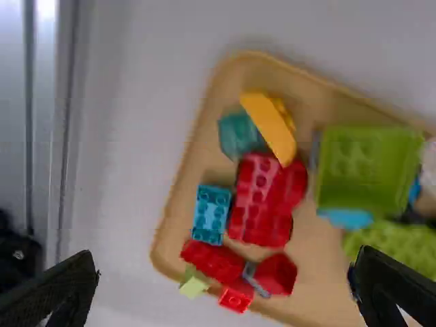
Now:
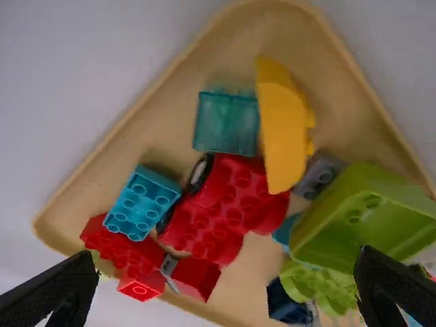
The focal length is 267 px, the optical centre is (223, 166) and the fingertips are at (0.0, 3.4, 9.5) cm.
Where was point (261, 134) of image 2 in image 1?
[260, 132]
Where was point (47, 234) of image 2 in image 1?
[162, 266]
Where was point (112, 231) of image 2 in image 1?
[198, 240]
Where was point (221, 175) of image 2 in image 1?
[249, 167]
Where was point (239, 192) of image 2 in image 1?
[266, 175]
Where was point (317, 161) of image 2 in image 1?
[313, 138]
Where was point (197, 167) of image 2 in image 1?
[235, 171]
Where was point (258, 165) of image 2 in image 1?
[272, 154]
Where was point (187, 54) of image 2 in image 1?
[202, 104]
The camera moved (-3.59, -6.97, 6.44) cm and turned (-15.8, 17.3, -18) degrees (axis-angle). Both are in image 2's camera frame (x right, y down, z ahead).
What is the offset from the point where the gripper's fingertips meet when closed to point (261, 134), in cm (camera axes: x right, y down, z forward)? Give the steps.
Same point in image 1: (260, 132)
Lens distortion: small
Without the rotation = (260, 132) rotated by (15.8, -17.3, 18) degrees = (201, 55)
Shift in y = 55 − 134 = -79 px
Pixels from centre = 55 − 166 = -111 px
Depth = (focal length × move down − pixels from centre × move ahead) / shift = (267 × (-6.97) − (-111) × 6.44) / (-79) = (-1860.99 − (-714.84)) / (-79) = -1146.15 / (-79) = 14.5 cm
Right of the camera = (x − centre x) × depth / focal length = (261 − 223) × 14.5 / 267 = 2.1 cm
Down from the camera = (y − centre y) × depth / focal length = (134 − 166) × 14.5 / 267 = -1.7 cm
From the fingertips = (right, down, depth) − fingertips = (2.1, -1.7, 14.5) − (0.0, 3.4, 9.5) = (2.1, -5.1, 5.0) cm
Between the fingers? no
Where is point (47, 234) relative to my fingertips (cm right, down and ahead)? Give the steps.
Same point in image 1: (162, 266)
Lens distortion: small
Without the rotation = (162, 266) rotated by (15.8, -17.3, 18) degrees = (55, 158)
Shift in y = 158 − 234 = -76 px
Pixels from centre = 158 − 166 = -8 px
Depth = (focal length × move down − pixels from centre × move ahead) / shift = (267 × (-6.97) − (-8) × 6.44) / (-76) = (-1860.99 − (-51.52)) / (-76) = -1809.47 / (-76) = 23.8 cm
Right of the camera ≈ -16.0 cm
Down from the camera ≈ 6.2 cm
From the fingertips = (right, down, depth) − fingertips = (-16.0, 6.2, 23.8) − (0.0, 3.4, 9.5) = (-16.0, 2.8, 14.3) cm
Between the fingers? no
